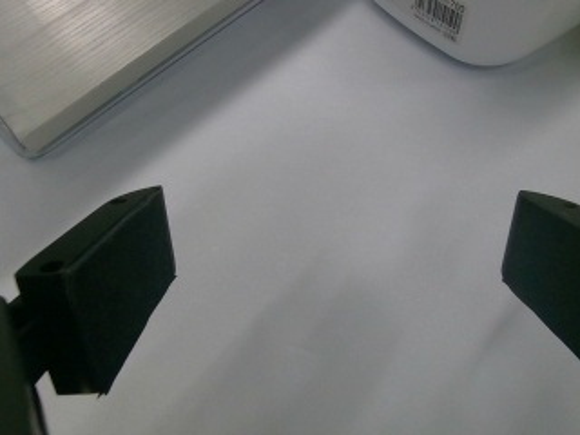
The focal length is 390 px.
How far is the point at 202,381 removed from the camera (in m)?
0.132

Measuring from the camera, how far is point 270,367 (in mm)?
130

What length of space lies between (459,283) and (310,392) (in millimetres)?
62

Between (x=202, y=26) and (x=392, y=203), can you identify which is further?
(x=202, y=26)

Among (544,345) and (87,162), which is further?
(87,162)

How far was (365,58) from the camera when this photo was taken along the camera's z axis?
19.0cm

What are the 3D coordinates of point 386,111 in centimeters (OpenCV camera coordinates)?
(4.3, -4.7, 17.3)

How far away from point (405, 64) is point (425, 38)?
0.016 meters

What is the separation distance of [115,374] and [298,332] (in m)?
0.068

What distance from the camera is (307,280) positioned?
0.466 ft

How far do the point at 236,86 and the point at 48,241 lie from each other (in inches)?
4.29

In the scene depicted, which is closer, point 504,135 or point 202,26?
point 504,135

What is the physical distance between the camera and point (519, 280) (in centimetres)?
9.3

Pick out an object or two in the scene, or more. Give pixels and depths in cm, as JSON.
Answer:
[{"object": "white dish", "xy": [490, 28], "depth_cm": 15.7}]

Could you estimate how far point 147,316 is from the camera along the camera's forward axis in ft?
0.293

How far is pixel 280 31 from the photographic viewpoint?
20.9 centimetres

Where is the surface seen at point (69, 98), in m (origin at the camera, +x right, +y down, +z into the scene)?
(-0.102, -0.055, 0.188)

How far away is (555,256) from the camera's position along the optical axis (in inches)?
3.20
